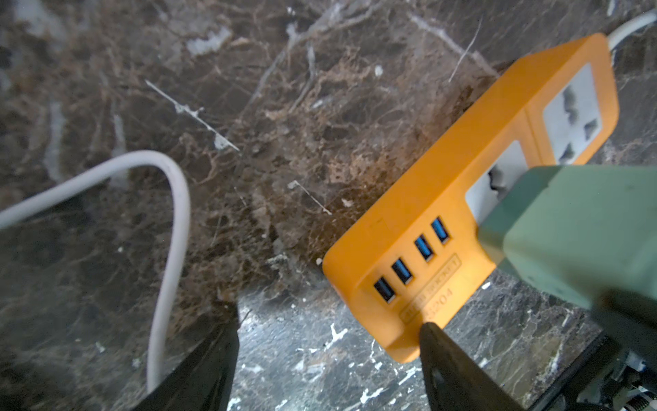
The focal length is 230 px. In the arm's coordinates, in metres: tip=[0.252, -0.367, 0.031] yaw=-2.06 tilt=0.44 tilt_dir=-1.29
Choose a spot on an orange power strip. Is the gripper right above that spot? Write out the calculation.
Orange power strip: at (407, 266)
Going straight down, the gripper lands at: (312, 308)
Error right in the picture ≈ 0.030 m
Error up in the picture ≈ 0.029 m
Picture right, in the arm's axes = (cos(yaw), sin(yaw)) = (cos(-2.06), sin(-2.06)) = (-0.470, -0.883)
Picture up, in the arm's axes = (-sin(yaw), cos(yaw)) = (0.883, -0.470)
Move = error right · picture right + error up · picture up = 0.030 · (-0.470, -0.883) + 0.029 · (0.883, -0.470) = (0.012, -0.040) m
Target = tip + move = (0.252, -0.367) + (0.012, -0.040) = (0.264, -0.407) m
Length of the move = √(0.012² + (-0.040)²) = 0.042 m
Lined up (within 0.02 m)? 0.042 ≥ 0.02, so no
